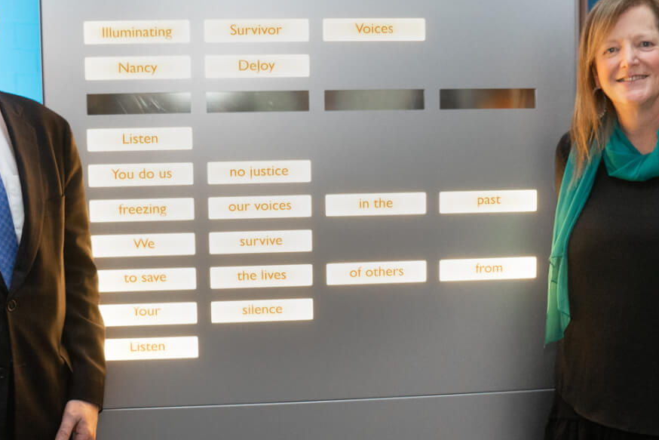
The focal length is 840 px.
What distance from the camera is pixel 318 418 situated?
1.94 meters

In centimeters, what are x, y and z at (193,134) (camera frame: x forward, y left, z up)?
(182, 30, 19)

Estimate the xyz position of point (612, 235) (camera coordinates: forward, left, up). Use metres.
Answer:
(1.65, -0.55, -0.03)

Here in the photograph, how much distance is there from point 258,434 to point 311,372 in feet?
0.63

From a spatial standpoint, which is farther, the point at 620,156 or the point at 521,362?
the point at 521,362

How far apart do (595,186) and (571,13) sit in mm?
469

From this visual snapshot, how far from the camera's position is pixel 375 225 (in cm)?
190

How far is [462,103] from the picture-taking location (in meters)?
1.91

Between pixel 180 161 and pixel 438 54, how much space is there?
62 centimetres

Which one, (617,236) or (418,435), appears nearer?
(617,236)

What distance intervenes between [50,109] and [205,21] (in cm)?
38

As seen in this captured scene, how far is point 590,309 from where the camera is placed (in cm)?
170

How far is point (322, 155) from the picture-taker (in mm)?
1863

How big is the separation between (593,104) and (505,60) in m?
0.26

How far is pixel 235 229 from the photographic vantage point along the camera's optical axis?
1.85 meters

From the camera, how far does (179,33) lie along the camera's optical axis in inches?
70.7

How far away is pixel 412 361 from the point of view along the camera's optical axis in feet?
6.40

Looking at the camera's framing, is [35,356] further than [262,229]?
No

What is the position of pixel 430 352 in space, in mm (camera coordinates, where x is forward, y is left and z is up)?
(1954, -235, -308)

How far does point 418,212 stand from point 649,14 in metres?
0.62

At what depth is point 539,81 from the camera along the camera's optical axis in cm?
194
